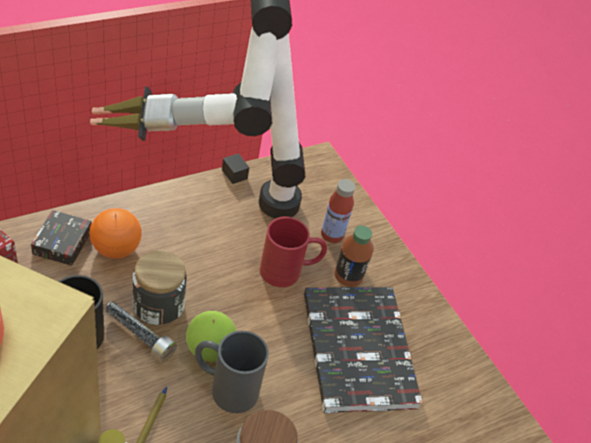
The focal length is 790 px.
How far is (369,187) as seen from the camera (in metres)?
2.641

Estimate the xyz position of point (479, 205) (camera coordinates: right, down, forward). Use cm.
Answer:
(62.1, -5.3, 266.5)

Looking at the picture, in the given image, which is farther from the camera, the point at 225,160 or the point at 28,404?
the point at 225,160

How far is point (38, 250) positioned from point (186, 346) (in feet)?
0.956

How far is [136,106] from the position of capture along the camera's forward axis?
1227 millimetres

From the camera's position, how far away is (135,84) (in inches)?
62.75

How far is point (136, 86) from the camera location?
160.0cm

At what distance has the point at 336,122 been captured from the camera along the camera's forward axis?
2.839 metres

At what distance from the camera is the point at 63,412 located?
802 millimetres

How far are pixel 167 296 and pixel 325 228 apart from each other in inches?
13.34

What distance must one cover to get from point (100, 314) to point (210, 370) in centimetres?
17.9

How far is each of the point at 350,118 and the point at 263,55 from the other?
1.750 m

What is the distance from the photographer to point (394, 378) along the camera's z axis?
1.210 metres

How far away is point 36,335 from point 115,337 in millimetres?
483

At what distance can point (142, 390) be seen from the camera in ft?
3.773

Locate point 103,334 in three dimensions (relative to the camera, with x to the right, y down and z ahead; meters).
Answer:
(-0.289, 0.170, 1.185)

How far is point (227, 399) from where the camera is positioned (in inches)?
44.25

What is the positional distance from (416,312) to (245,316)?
0.956 ft

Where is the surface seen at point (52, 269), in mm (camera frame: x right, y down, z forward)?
(-391, 77, 1269)
